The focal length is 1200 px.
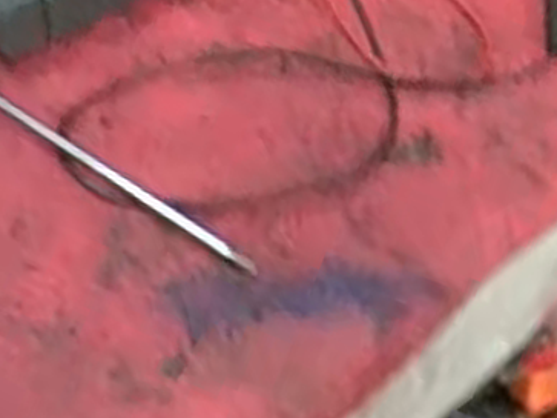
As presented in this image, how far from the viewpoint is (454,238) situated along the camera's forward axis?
416 mm

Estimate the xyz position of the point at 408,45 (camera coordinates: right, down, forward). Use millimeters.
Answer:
(53, -67, 485)

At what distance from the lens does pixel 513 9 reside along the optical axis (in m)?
0.50

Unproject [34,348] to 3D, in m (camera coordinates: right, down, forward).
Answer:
(-0.078, 0.044, 0.392)

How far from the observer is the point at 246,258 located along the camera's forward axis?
416 mm

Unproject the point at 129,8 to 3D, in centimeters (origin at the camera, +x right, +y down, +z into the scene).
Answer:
(-6.3, -8.5, 50.6)

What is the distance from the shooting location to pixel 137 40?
1.623 ft

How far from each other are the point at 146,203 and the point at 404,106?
10.7cm

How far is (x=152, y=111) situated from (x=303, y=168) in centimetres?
6.7

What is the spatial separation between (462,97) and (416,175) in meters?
0.05

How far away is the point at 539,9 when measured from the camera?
49.8cm

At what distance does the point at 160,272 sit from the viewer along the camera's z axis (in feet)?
1.36

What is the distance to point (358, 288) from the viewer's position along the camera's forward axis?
1.332 feet

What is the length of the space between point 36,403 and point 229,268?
0.08m

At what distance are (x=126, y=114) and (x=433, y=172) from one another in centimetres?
12.2

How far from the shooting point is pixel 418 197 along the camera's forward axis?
43.0 centimetres

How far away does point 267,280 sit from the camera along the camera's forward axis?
0.41 m

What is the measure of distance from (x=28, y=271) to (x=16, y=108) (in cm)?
8.1
